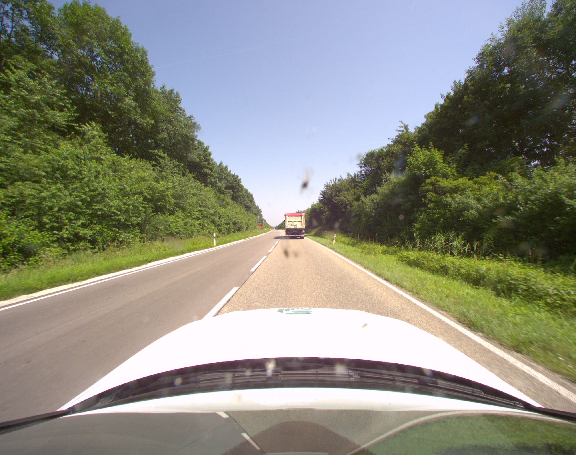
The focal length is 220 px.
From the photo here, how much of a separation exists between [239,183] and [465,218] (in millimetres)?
61128

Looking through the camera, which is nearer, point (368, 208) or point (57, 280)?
point (57, 280)

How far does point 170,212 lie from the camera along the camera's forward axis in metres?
21.8

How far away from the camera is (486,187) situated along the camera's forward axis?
10233 millimetres

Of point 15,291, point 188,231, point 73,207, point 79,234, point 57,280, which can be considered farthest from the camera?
point 188,231

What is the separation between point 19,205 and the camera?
387 inches

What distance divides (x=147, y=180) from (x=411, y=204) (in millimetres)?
20049

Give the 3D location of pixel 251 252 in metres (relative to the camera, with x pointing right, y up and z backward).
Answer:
(-2.53, -1.60, -13.32)

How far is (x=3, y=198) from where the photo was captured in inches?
299

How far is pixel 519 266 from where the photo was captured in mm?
6246

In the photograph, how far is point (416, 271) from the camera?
7083 mm

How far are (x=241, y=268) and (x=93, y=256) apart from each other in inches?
301

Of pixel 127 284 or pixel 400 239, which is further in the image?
pixel 400 239

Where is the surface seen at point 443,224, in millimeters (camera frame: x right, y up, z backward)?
(7614, 86, -10810)

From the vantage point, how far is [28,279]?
18.7 feet

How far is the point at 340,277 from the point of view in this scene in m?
6.32

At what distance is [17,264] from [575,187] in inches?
785

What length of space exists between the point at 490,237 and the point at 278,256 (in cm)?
904

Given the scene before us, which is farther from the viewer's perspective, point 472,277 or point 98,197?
point 98,197

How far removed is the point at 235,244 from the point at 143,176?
332 inches

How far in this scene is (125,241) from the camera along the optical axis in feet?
39.8

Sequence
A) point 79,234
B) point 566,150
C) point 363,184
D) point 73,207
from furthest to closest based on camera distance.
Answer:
point 363,184
point 566,150
point 79,234
point 73,207

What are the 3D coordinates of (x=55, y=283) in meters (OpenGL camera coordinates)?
(-6.33, -1.52, -5.77)
